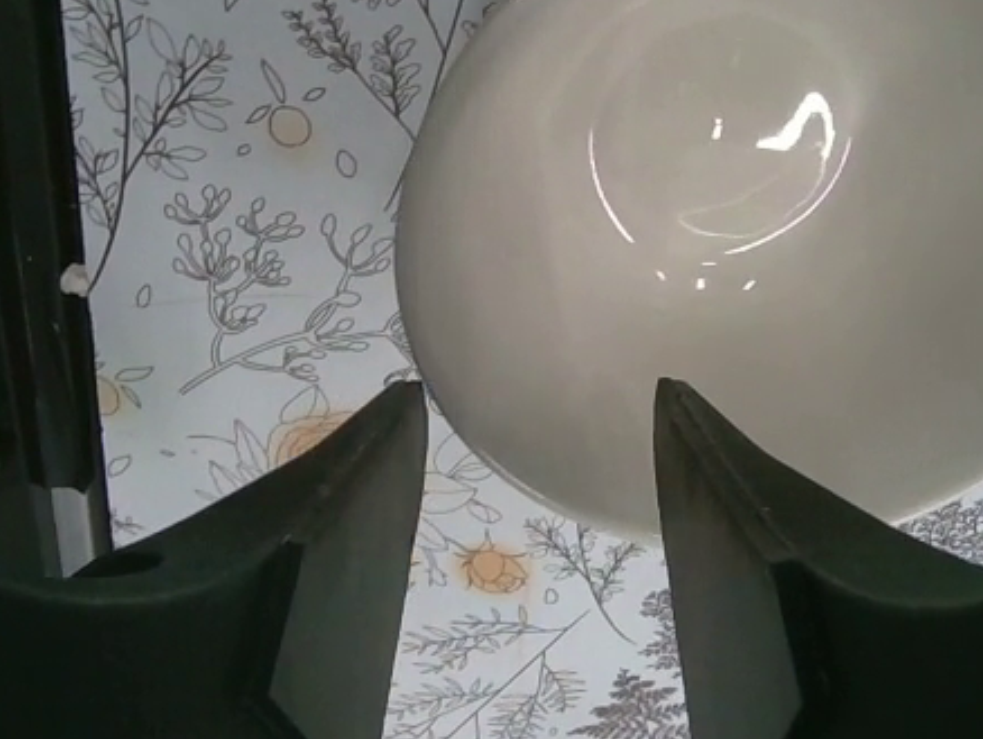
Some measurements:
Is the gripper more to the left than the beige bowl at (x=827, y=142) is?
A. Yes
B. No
A

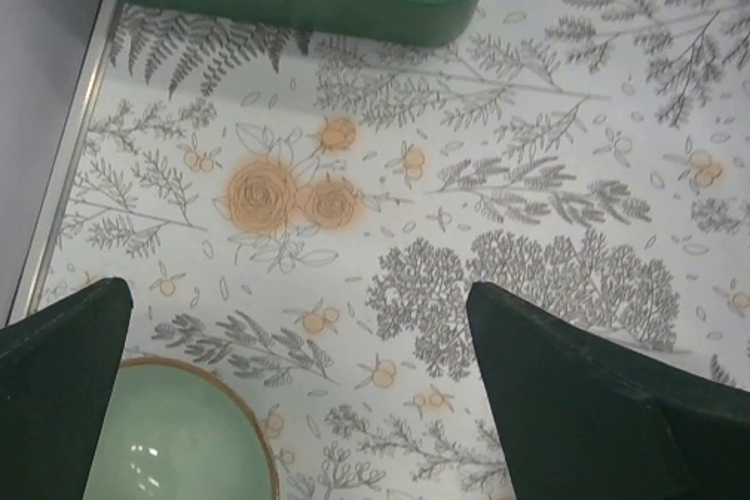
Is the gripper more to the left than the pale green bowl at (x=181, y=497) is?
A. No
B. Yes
A

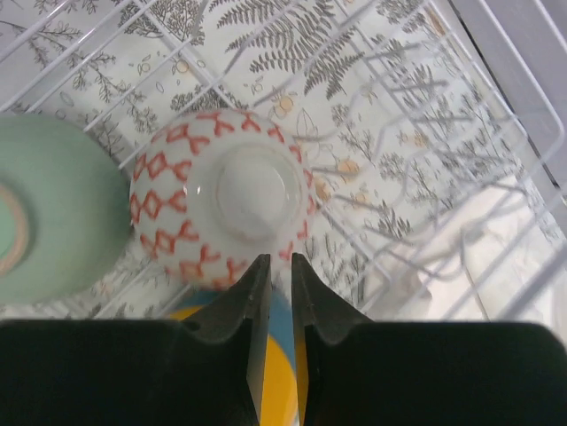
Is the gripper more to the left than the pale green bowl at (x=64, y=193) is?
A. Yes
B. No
B

